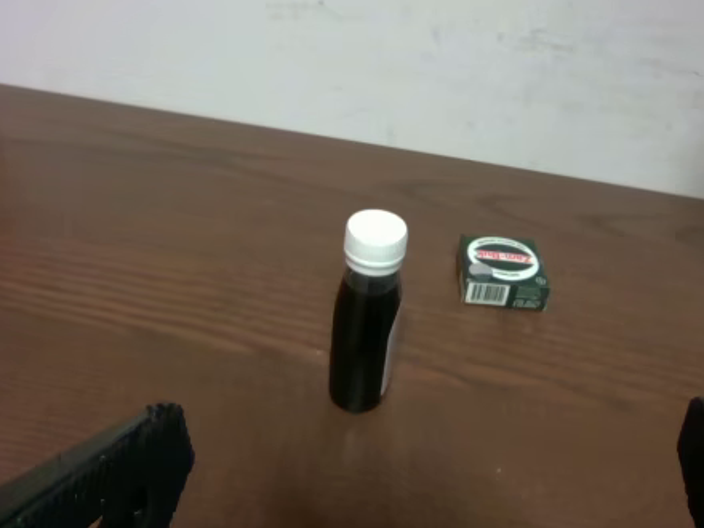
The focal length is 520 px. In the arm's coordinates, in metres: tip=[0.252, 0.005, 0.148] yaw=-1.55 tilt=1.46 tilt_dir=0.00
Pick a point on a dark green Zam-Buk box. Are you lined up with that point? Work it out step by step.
Dark green Zam-Buk box: pixel (503, 277)
Where the gripper would land if lowered vertically: below the image
Offset right in the image ≈ 0.081 m
Offset up in the image ≈ 0.246 m
Image right, in the arm's axes = (cos(yaw), sin(yaw)) = (cos(-1.55), sin(-1.55)) = (0.021, -1.000)
Image up, in the arm's axes = (-sin(yaw), cos(yaw)) = (1.000, 0.021)
Move = offset right · image right + offset up · image up = 0.081 · (0.021, -1.000) + 0.246 · (1.000, 0.021) = (0.248, -0.076) m
New position = tip + move = (0.252, 0.005) + (0.248, -0.076) = (0.500, -0.071) m
Distance to move = √(0.248² + (-0.076)²) = 0.259 m
Lined up (within 0.02 m)? 0.259 ≥ 0.02, so no
